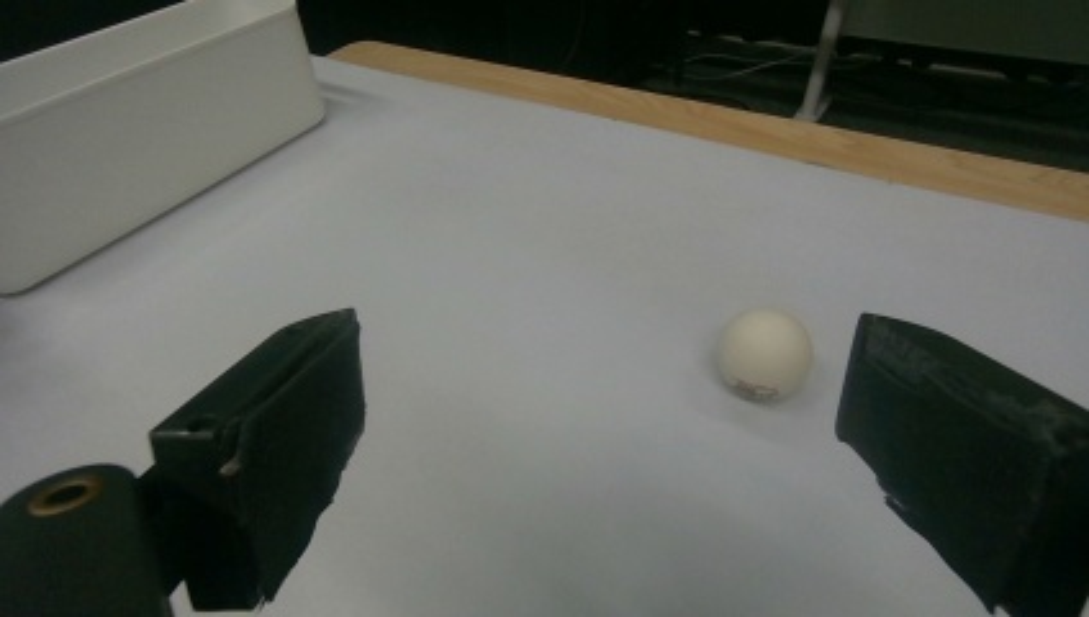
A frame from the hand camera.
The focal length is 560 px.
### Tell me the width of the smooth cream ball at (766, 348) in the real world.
3.5 centimetres

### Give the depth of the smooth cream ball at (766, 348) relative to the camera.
22.8 centimetres

